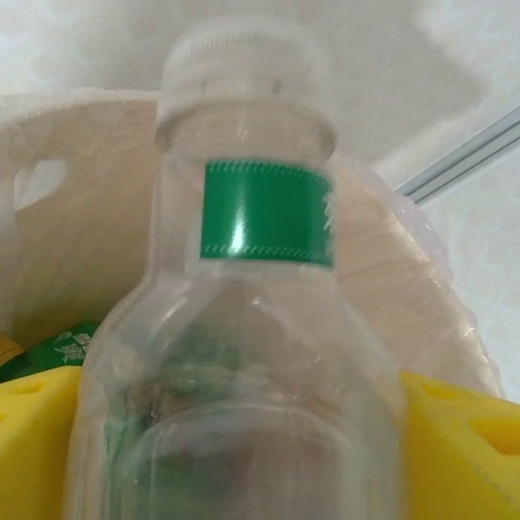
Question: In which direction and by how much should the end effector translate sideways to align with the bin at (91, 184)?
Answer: It comes to 6.4 centimeters to the left.

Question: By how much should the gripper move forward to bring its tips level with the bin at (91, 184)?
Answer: 11.1 centimeters from the fingertips.

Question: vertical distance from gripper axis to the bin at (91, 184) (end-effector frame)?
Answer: Nudge it 0.8 centimeters up.

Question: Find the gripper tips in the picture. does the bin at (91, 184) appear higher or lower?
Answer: In the picture, the bin at (91, 184) appears higher than the gripper tips.

